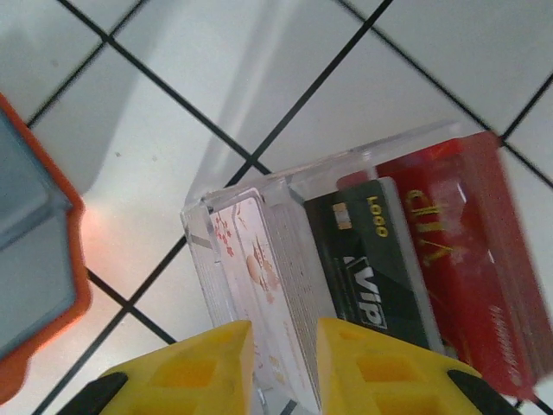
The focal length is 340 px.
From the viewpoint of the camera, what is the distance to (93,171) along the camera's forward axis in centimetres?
17.7

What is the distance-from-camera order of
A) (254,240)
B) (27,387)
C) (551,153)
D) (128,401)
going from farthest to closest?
(551,153)
(27,387)
(254,240)
(128,401)

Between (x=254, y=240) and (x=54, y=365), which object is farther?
(x=54, y=365)

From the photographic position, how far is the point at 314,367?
126mm

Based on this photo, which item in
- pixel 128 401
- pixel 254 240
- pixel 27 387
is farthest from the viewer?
pixel 27 387

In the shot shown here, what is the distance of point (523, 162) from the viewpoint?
192mm

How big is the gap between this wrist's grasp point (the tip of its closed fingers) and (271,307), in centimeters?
4.0

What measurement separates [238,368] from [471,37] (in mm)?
215

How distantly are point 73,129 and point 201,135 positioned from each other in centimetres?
6.7

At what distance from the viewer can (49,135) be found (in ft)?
0.578

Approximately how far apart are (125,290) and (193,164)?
75mm

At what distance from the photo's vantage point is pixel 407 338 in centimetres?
12.2

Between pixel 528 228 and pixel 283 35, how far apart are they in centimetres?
17.4

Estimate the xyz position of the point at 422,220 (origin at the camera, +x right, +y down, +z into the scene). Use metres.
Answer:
(0.052, 0.003, 0.121)

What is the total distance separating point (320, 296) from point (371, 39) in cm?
14.5

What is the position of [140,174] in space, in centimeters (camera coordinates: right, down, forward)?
(-7.1, -1.9, 17.9)

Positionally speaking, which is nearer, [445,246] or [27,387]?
[445,246]

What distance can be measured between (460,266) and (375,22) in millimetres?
145

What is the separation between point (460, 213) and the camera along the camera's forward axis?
0.113 metres

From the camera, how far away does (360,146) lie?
0.611 ft

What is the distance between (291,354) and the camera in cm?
12.9

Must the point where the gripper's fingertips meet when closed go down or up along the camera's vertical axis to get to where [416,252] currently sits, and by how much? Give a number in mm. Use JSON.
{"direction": "up", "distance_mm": 19}

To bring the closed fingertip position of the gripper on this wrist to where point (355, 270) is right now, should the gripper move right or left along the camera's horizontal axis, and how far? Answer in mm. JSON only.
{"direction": "right", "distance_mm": 30}

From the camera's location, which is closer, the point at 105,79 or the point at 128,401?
the point at 128,401

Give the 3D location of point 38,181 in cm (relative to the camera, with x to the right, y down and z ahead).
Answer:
(-11.6, -1.5, 16.6)

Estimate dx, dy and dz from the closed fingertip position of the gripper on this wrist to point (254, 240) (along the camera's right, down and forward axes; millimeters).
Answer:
(-11, -23, 42)

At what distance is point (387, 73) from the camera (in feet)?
0.617
